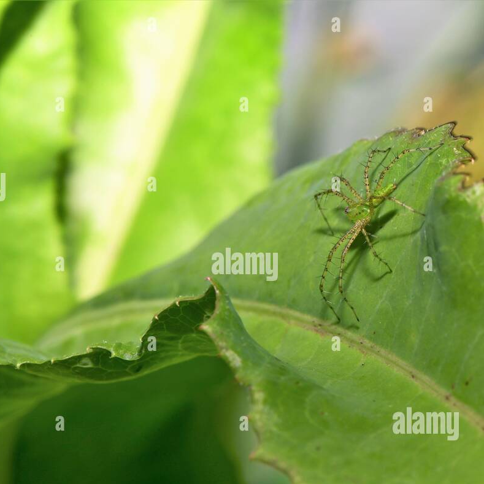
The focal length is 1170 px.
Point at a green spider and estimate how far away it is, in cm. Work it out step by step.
Pixel: (361, 216)
Edges: (324, 299), (391, 148)
Apparent span = √((391 − 324)² + (299 − 148)²) = 165 px
Real span ≈ 2.8 cm
Depth = focal length × real span / apparent span = 1170 × 2.8 / 165 = 19.9 cm
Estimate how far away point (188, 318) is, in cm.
16.5
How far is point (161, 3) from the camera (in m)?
0.259
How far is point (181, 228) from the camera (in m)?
0.251
